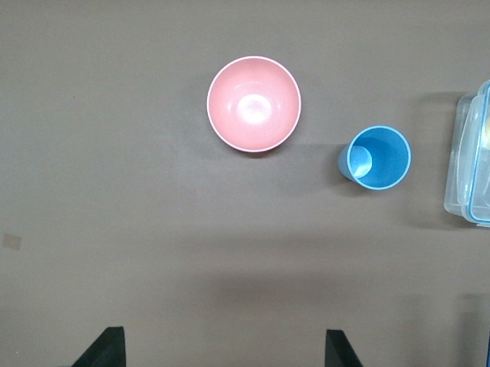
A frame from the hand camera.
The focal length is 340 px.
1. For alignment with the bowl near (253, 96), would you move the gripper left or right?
right
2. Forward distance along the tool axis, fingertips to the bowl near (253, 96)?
about 38.9 centimetres
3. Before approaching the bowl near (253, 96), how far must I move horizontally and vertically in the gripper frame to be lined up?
right by 1.8 centimetres, up by 19.7 centimetres
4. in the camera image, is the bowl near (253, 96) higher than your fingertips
yes
